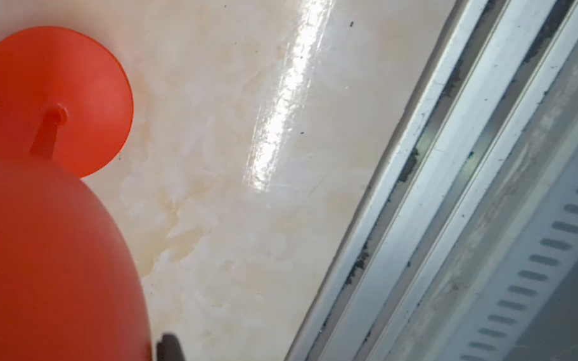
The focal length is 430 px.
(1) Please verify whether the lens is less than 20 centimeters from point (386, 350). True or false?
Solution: false
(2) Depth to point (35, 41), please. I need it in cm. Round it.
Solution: Approximately 17 centimeters.
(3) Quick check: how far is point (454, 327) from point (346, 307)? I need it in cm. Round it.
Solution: It's about 7 centimeters.
